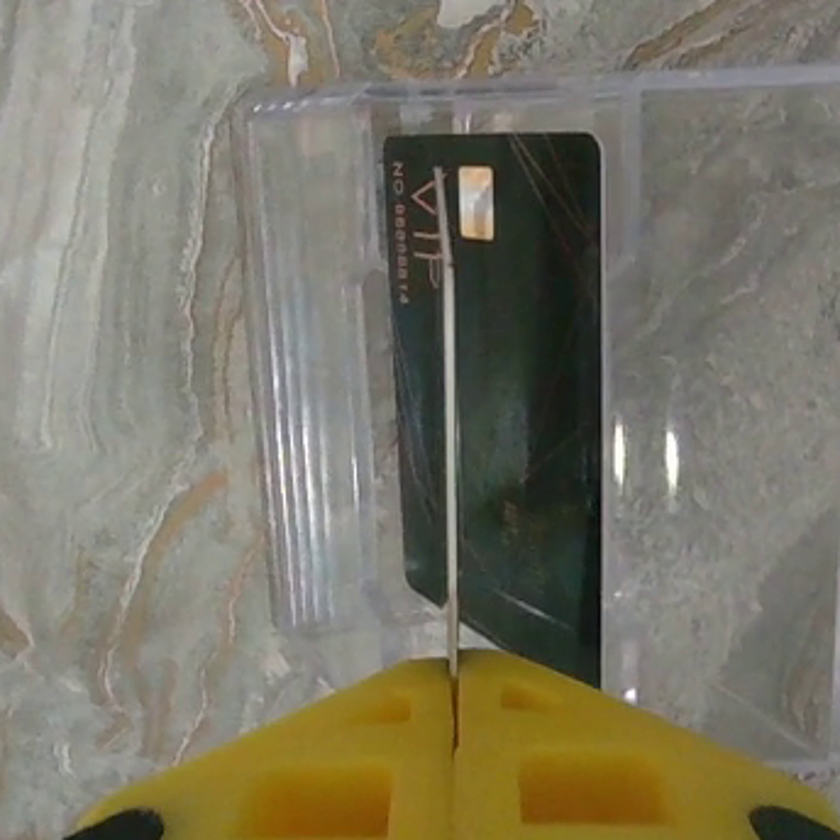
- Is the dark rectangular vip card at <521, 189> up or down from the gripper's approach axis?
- up
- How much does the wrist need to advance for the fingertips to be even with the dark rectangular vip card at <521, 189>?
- 61 mm
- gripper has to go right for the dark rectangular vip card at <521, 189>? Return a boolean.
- true
